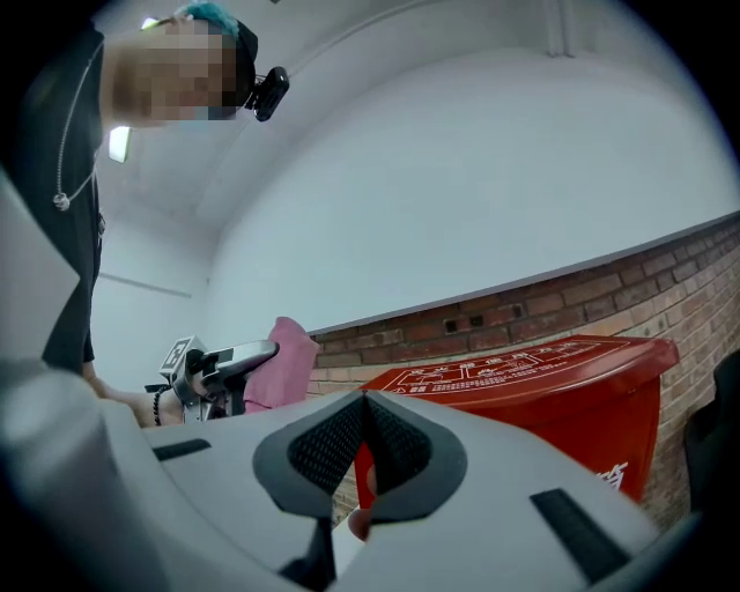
Q: Checking: how far is pixel (516, 237) from my camera right now in centimeters?
A: 31.9 cm
Q: Checking: how far is pixel (456, 184) from my camera right now in centimeters?
A: 40.6 cm
Q: Checking: how far is pixel (483, 402) from my camera right now in centimeters?
A: 11.2 cm
Q: Checking: how far is pixel (362, 328) from my camera right now in centimeters?
A: 65.2 cm
Q: Checking: how far is pixel (406, 189) from my camera right now in centimeters?
A: 48.2 cm
Q: Checking: how far is pixel (474, 152) from my camera right now in centimeters?
A: 38.7 cm
